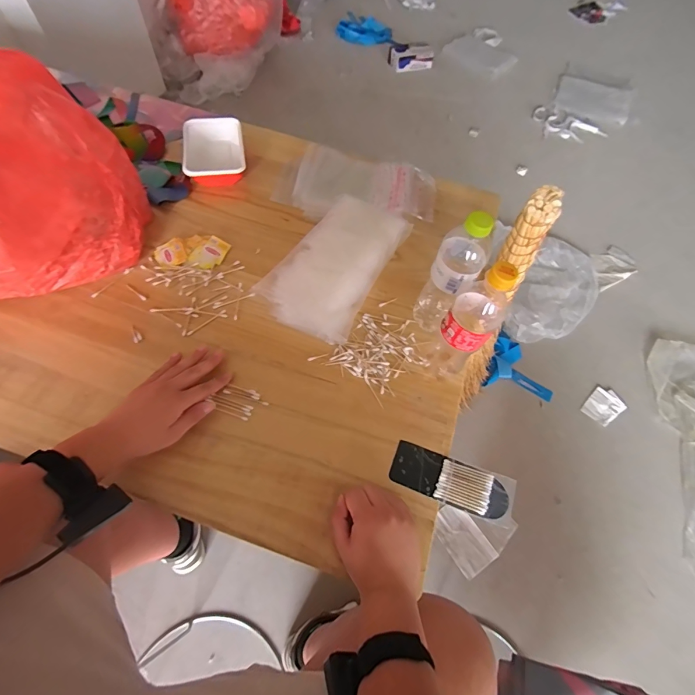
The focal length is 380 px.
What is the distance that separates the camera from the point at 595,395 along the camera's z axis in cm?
111.3

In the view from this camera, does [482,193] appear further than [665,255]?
No

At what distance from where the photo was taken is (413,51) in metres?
1.81

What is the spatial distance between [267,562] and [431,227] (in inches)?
32.56

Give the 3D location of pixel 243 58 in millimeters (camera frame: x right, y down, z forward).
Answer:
(-446, -1239, 1632)

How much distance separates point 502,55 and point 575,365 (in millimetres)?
1686

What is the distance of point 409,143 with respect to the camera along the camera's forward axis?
160.4cm

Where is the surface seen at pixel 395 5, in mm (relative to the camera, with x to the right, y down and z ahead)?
(262, -1864, 2075)

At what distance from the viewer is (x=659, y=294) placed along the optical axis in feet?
4.15

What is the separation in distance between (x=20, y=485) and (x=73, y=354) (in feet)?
0.79

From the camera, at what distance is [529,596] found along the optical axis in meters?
0.88

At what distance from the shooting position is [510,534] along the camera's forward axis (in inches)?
37.57

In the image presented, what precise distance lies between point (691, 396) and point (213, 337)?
131.8 cm

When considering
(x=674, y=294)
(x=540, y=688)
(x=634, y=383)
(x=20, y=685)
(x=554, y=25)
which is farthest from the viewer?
(x=554, y=25)

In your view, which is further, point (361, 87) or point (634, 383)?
point (361, 87)

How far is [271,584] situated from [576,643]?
2.212 feet

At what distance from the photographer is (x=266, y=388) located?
57.2 cm

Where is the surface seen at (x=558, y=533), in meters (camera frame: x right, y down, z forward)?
(0.528, 0.464, 0.951)

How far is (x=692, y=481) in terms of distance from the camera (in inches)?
38.97

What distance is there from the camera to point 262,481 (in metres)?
0.51

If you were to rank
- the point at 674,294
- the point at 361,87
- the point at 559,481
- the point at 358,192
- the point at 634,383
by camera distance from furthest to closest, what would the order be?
1. the point at 361,87
2. the point at 674,294
3. the point at 634,383
4. the point at 559,481
5. the point at 358,192

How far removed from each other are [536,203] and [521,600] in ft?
2.95

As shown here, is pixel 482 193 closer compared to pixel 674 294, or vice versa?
pixel 482 193
